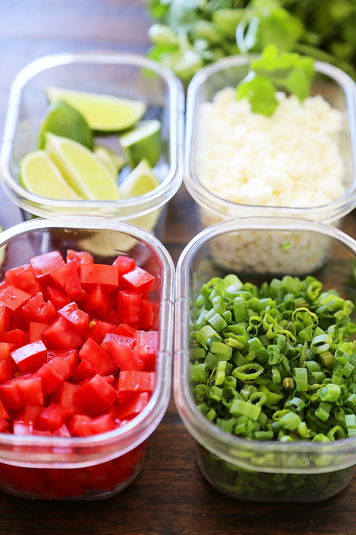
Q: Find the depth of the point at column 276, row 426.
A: Approximately 31.8 centimeters
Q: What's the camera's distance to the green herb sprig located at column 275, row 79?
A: Approximately 43.3 centimeters
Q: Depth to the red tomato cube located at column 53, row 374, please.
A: Approximately 31.3 centimeters
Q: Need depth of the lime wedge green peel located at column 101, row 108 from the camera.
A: Approximately 44.9 centimeters
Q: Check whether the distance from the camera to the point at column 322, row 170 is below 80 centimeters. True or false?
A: True
